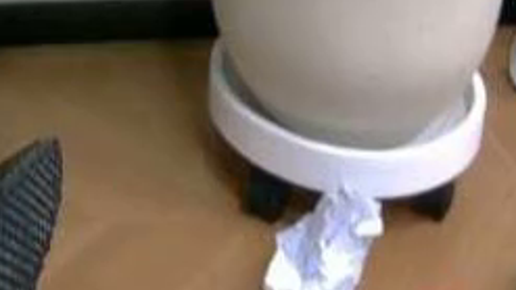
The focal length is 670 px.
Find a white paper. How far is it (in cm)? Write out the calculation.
Location: (314, 274)
Opposite edges: (276, 237), (359, 271)
Size in pixels = sqrt((359 - 276)^2 + (271 - 237)^2) = 90 px
True size ≈ 10.2 cm
Depth = focal length * true size / size in pixels = 670 * 10.2 / 90 = 75.9 cm
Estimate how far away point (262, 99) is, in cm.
85.9
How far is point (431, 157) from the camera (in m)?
0.840
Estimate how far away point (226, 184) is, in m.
0.939
